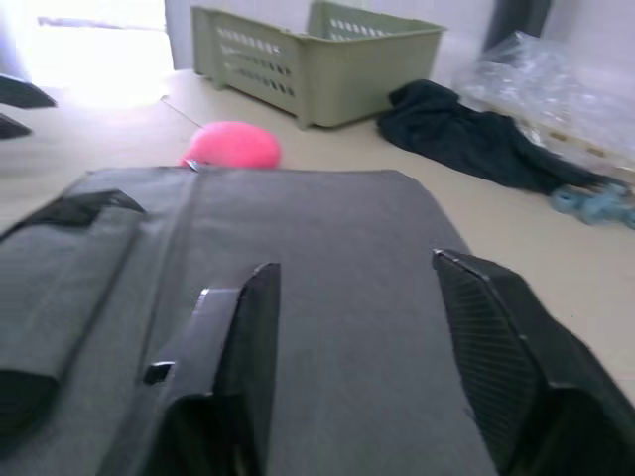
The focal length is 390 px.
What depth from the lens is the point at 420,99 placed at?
47.2 cm

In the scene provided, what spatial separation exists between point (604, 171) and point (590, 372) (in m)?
0.42

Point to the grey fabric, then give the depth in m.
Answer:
(327, 249), 0.255 m

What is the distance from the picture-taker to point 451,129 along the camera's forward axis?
1.500 ft

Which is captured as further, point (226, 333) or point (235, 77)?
point (235, 77)

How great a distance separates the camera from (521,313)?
65 millimetres

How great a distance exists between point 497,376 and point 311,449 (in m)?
0.10

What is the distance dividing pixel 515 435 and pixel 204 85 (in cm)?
66.4

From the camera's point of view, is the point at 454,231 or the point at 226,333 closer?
the point at 226,333

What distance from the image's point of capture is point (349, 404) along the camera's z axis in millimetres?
164

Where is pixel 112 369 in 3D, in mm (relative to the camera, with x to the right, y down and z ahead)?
(-86, 56, 161)

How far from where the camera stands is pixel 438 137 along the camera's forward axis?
1.525 feet

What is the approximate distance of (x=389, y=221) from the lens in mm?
296

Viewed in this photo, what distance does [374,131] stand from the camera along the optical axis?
0.52 meters

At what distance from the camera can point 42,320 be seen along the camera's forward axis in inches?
6.81

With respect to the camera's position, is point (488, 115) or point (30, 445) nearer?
point (30, 445)

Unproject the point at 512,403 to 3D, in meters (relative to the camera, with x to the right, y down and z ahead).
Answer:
(0.032, 0.028, 0.063)

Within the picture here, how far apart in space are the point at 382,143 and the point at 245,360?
46.2cm
